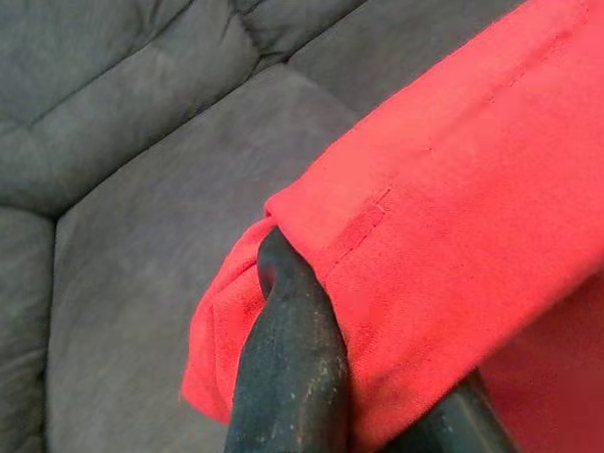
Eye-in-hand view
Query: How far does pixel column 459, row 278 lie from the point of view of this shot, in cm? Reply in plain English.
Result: The distance between the lens and pixel column 459, row 278 is 5.5 cm.
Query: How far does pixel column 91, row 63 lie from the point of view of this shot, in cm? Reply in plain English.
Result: The distance between the lens and pixel column 91, row 63 is 57.2 cm.
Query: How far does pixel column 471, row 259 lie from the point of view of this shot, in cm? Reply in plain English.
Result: The distance between the lens and pixel column 471, row 259 is 5.5 cm.
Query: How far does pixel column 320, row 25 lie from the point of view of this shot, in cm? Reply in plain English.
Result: The distance between the lens and pixel column 320, row 25 is 65.9 cm.
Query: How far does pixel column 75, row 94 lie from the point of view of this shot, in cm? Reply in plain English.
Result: The distance between the lens and pixel column 75, row 94 is 58.0 cm.
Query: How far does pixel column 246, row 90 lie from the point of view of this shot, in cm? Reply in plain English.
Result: The distance between the lens and pixel column 246, row 90 is 62.9 cm.
